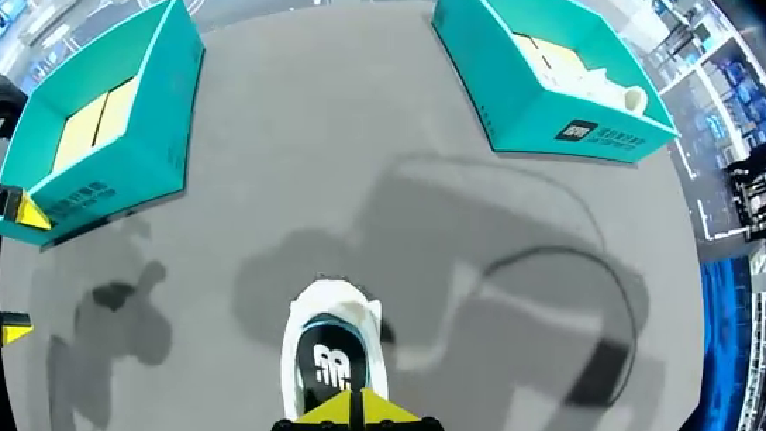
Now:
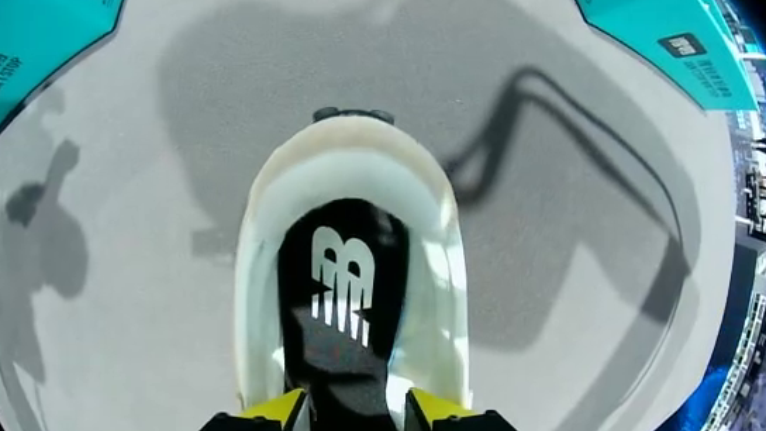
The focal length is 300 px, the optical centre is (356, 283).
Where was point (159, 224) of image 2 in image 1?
[227, 325]
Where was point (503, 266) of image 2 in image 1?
[432, 344]
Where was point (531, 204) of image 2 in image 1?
[447, 303]
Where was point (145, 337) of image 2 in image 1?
[210, 394]
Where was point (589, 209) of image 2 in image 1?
[497, 296]
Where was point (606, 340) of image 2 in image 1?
[540, 385]
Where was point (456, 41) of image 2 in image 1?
[392, 208]
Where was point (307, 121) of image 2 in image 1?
[310, 271]
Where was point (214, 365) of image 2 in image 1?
[257, 412]
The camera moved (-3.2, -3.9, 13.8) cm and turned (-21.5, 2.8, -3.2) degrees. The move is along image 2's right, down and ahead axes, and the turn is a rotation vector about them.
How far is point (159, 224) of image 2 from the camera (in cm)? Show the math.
In image 1: (227, 325)
Lens distortion: too large to triangulate
Estimated depth: about 16.0 cm
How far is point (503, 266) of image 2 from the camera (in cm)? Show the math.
In image 1: (432, 344)
Lens distortion: too large to triangulate
Estimated depth: about 18.5 cm
